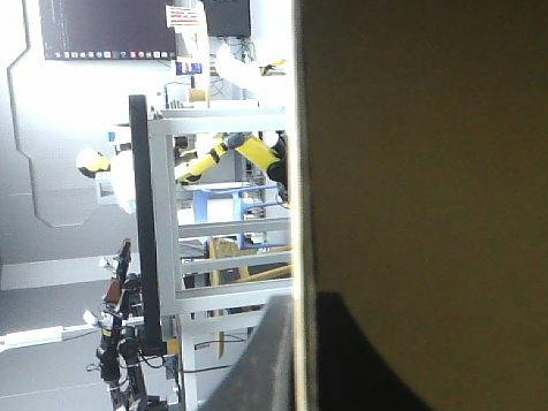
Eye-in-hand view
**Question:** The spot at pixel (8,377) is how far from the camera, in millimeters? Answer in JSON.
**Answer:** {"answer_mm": 4489}

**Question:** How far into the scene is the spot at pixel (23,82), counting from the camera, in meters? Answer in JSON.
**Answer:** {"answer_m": 5.320}

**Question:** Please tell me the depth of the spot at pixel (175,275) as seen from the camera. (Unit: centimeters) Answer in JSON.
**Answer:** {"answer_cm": 193.2}

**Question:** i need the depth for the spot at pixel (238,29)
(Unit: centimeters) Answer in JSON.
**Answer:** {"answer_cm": 590.1}

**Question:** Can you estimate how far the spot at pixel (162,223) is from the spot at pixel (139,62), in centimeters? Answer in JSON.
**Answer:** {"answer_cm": 404.1}

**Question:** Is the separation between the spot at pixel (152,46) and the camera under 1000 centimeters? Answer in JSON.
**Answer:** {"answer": true}

